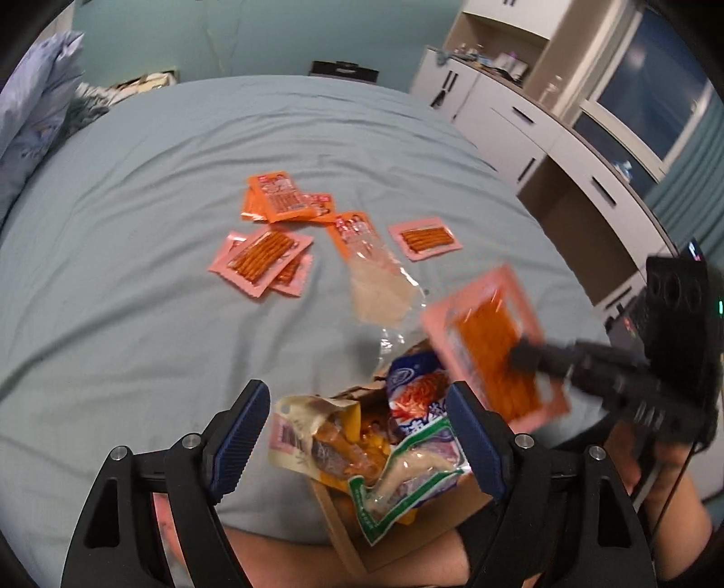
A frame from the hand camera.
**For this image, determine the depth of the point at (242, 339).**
24.8 centimetres

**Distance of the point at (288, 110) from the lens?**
51.4 centimetres

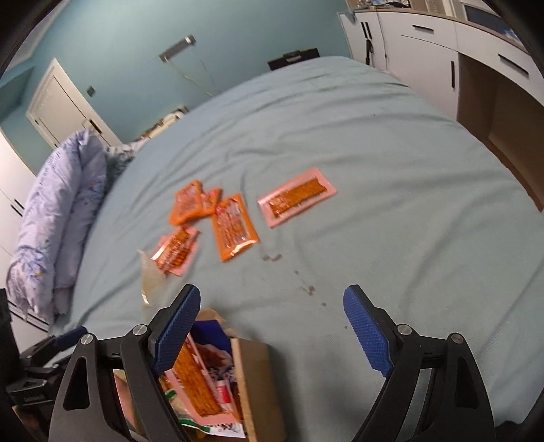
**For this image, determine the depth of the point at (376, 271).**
20.9 centimetres

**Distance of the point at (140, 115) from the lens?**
155.0 centimetres

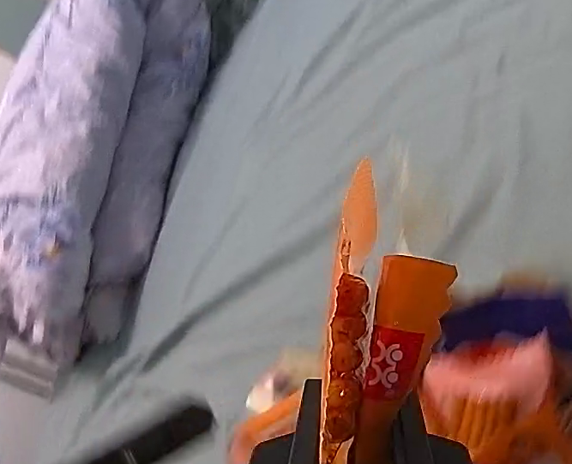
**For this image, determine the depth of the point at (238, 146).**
67.4 centimetres

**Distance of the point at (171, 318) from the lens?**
58.5 centimetres

